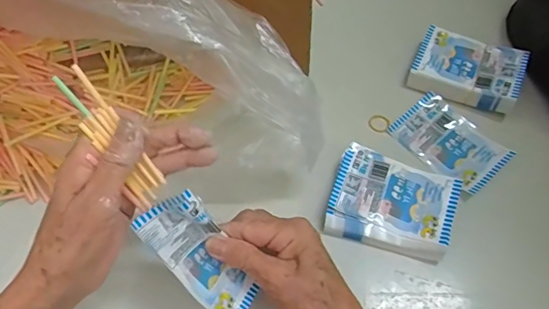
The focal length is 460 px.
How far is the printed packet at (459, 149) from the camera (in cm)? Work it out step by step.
Opposite edges: (407, 110), (494, 176)
Actual size ≈ 10.8 cm
Apparent size = √((494 - 407)² + (176 - 110)²) = 109 px
Depth = focal length × actual size / apparent size = 460 × 10.8 / 109 = 45.6 cm
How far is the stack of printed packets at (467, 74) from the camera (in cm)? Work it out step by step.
Opposite edges: (415, 55), (521, 85)
Actual size ≈ 11.6 cm
Apparent size = √((521 - 415)² + (85 - 55)²) = 110 px
Depth = focal length × actual size / apparent size = 460 × 11.6 / 110 = 48.5 cm
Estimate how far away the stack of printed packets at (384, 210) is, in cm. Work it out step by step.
Opposite edges: (332, 185), (453, 219)
Actual size ≈ 11.4 cm
Apparent size = √((453 - 332)² + (219 - 185)²) = 126 px
Depth = focal length × actual size / apparent size = 460 × 11.4 / 126 = 41.6 cm
